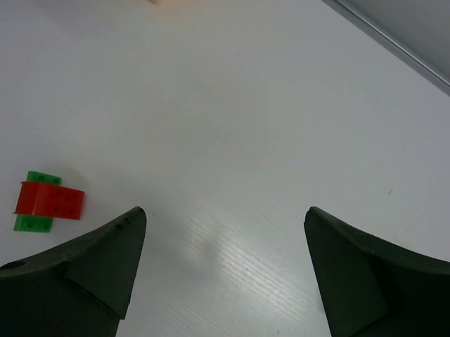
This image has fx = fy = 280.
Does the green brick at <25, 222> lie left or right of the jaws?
Hmm, left.
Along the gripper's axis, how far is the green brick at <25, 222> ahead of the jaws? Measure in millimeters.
65mm ahead.
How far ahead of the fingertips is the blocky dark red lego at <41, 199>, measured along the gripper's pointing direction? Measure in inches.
It's 2.9in.
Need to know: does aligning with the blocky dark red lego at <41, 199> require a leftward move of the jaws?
Yes.
